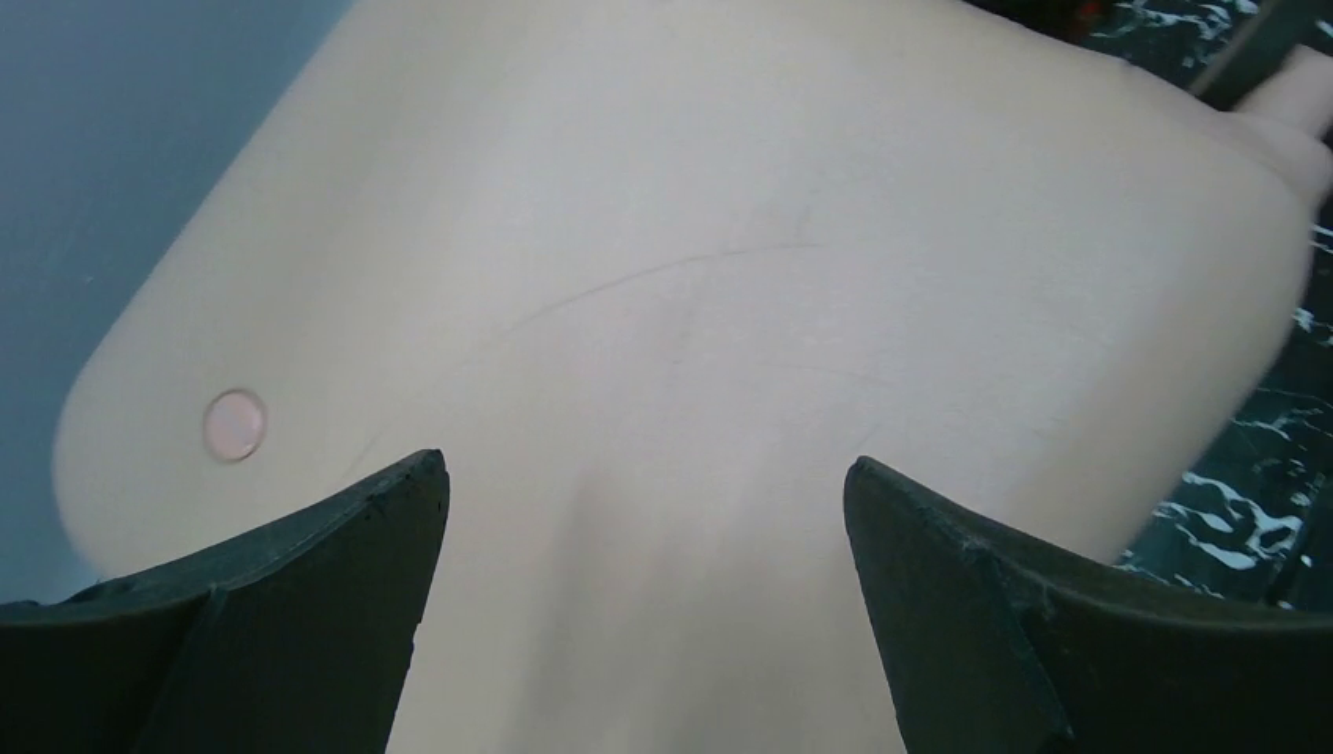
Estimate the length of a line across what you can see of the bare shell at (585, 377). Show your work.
Real size ~ 42.7 cm
Edge pixels: (79, 377), (1259, 377)
Apparent size = 1259 - 79 = 1180 px
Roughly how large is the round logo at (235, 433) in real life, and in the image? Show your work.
Real size ~ 2.7 cm
Edge pixels: (235, 390), (235, 461)
Apparent size = 461 - 390 = 71 px
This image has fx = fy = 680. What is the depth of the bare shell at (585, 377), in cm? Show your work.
Distance from the camera = focal length * real size / apparent size = 680 * 42.7 / 1180 = 24.6 cm
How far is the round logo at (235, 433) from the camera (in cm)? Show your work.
Distance from the camera = focal length * real size / apparent size = 680 * 2.7 / 71 = 25.9 cm
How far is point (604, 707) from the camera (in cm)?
21.5
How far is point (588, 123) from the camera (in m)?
0.242
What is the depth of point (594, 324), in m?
0.232
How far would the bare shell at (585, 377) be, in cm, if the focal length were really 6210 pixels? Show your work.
Distance from the camera = focal length * real size / apparent size = 6210 * 42.7 / 1180 = 224.7 cm
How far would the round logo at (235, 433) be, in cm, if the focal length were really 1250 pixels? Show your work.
Distance from the camera = focal length * real size / apparent size = 1250 * 2.7 / 71 = 47.5 cm
